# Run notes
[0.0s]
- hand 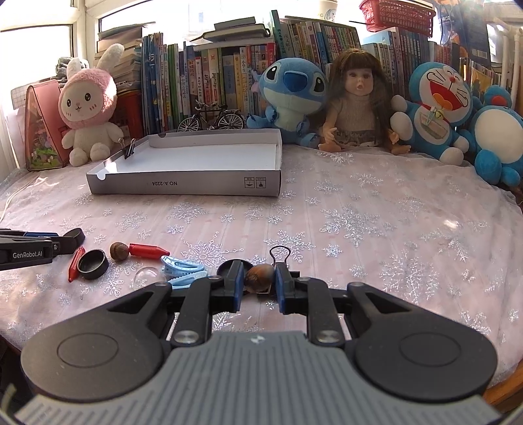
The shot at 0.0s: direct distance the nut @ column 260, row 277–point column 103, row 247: 19.6 cm
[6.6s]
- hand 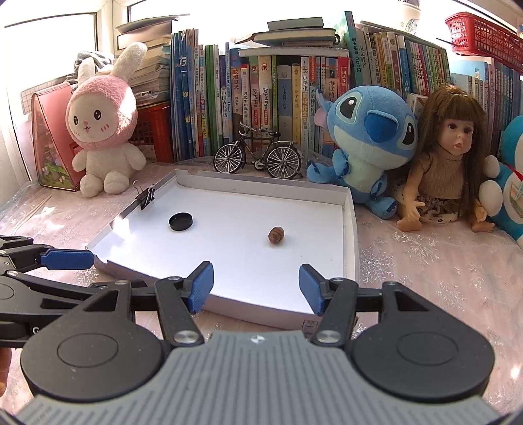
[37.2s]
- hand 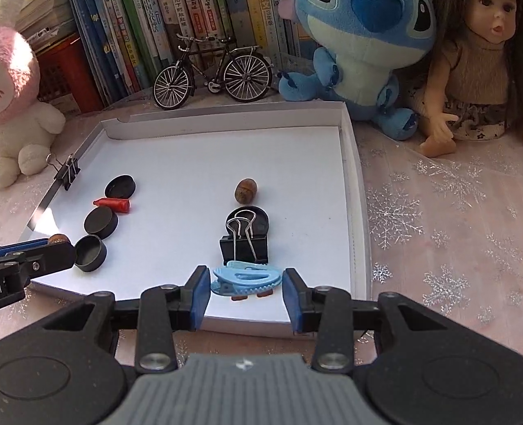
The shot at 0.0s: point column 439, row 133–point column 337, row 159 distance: 27.4 cm
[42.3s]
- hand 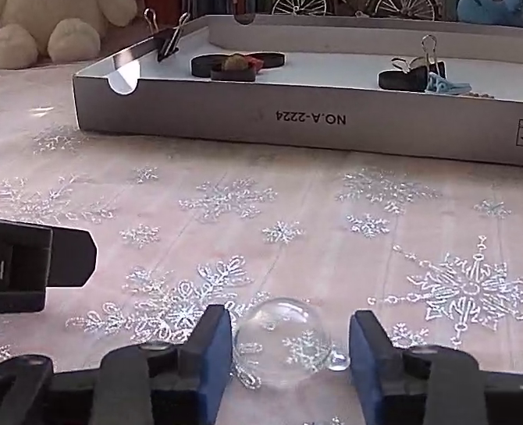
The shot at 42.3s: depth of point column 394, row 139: 29.5 cm
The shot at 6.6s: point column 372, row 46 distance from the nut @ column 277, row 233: 40.5 cm
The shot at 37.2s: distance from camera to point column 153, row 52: 39.1 cm
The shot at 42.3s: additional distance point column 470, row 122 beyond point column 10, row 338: 9.4 cm
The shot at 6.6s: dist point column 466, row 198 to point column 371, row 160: 19.7 cm
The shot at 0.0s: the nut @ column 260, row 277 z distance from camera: 13.6 cm
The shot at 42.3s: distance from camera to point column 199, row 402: 9.2 cm
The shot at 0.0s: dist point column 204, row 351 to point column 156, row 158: 46.8 cm
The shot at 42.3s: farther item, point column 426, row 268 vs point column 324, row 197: point column 324, row 197
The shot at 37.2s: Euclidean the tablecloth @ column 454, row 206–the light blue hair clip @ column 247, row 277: 19.9 cm
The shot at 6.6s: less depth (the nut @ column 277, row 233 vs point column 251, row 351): point column 251, row 351
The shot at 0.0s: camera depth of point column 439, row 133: 41.3 cm
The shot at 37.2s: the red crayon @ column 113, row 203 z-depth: 26.9 cm
